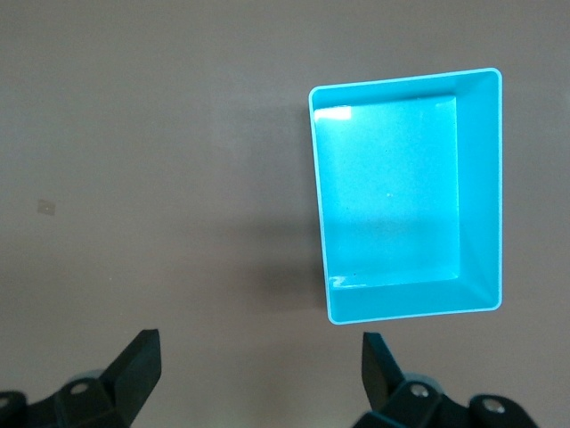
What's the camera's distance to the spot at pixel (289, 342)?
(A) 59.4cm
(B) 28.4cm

A

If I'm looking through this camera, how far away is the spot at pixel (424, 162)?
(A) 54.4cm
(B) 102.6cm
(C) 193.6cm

A

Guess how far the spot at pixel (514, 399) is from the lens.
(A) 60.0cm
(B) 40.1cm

A

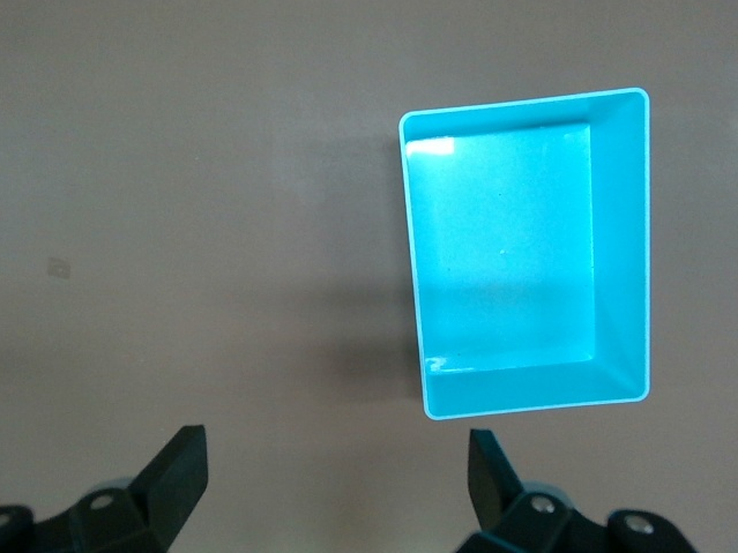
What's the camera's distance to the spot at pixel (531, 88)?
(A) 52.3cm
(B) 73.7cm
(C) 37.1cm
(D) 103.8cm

A

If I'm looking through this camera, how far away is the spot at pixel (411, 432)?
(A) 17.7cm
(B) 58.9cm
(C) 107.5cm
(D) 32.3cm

B

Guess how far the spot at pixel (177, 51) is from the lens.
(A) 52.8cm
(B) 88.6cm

A

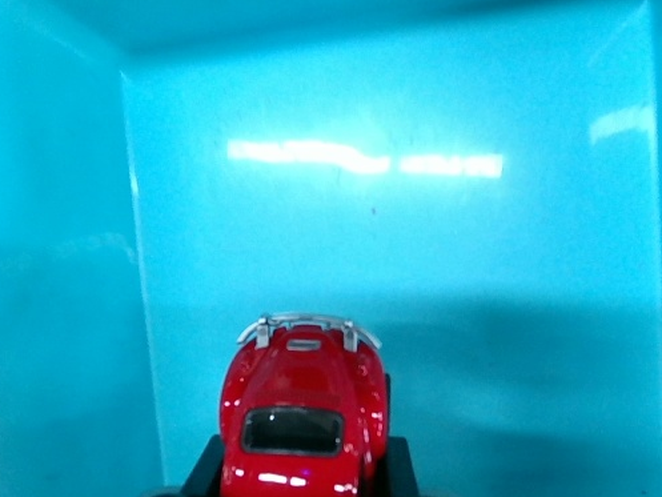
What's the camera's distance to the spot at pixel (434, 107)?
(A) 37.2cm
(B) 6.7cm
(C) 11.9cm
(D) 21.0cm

D

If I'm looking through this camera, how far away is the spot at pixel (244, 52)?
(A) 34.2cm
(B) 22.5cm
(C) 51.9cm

B

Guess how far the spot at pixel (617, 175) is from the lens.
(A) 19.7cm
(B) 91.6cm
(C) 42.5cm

A

